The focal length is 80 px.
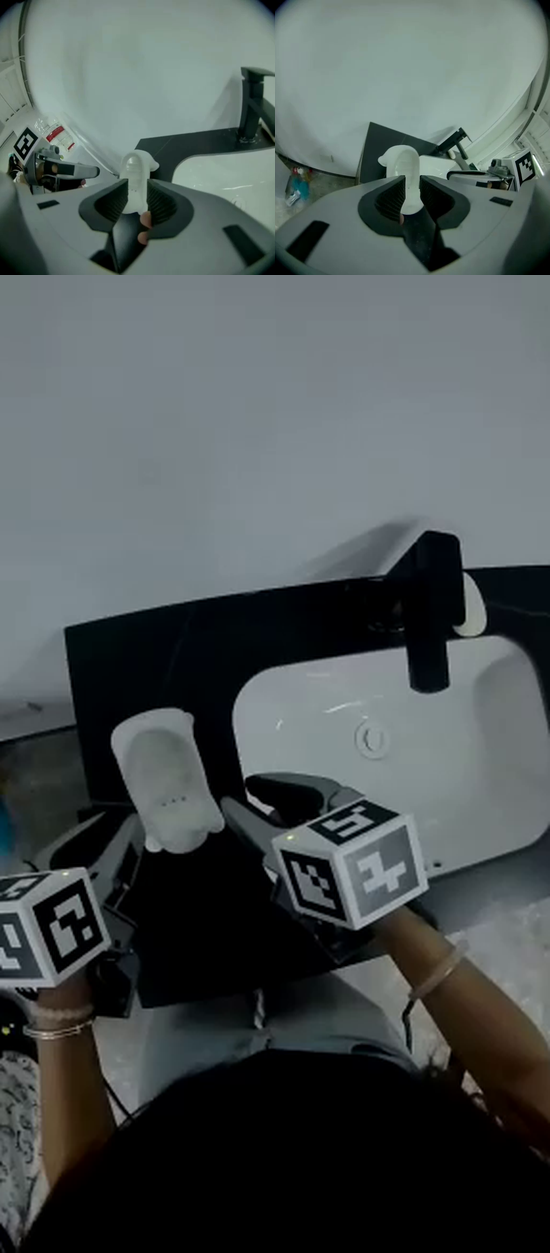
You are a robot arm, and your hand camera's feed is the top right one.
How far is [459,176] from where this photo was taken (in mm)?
143

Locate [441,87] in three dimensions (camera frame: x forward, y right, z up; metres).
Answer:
(0.235, 0.096, 0.166)

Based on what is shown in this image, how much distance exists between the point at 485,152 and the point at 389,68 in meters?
2.54

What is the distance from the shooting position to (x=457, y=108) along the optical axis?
0.32m

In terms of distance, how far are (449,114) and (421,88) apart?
0.18 m

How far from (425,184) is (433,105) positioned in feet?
0.88

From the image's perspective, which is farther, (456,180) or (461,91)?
(461,91)

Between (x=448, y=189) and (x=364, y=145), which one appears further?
(x=364, y=145)

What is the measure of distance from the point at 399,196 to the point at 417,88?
0.27 m

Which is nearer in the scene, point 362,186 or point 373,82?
point 362,186

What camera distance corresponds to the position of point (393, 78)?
0.19 metres

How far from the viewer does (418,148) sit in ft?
1.17

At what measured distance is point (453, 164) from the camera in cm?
51.8

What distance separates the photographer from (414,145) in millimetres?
350

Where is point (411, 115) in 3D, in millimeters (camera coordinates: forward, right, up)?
(297, -3, 82)

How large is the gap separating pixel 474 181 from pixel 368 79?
12.95 inches

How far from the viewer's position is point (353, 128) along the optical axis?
0.27 metres

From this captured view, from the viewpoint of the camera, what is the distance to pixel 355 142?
32.7 cm

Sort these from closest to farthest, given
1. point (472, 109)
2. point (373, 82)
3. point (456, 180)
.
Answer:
1. point (456, 180)
2. point (373, 82)
3. point (472, 109)

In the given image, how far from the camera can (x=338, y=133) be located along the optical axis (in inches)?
10.36

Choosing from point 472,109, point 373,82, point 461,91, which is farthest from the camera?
point 472,109

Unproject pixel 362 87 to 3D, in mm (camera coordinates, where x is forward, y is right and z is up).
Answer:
(181, -137, 139)

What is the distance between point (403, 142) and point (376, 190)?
253 mm
